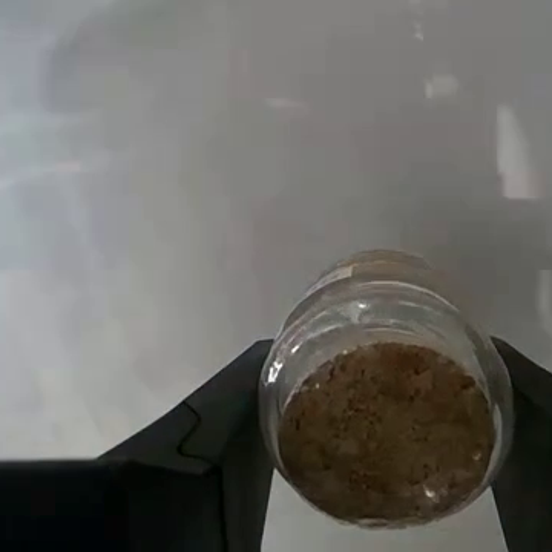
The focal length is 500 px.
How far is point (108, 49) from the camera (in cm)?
14.0
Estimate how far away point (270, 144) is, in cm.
13.8
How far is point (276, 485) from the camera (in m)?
0.168
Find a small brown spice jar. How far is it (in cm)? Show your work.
Position in the image: (388, 391)
Edges: (283, 476), (472, 329)
Apparent span = sqrt((472 - 283)^2 + (476 - 329)^2) = 239 px
Real span ≈ 3.8 cm
Distance from the camera = focal length * real span / apparent span = 500 * 3.8 / 239 = 7.9 cm
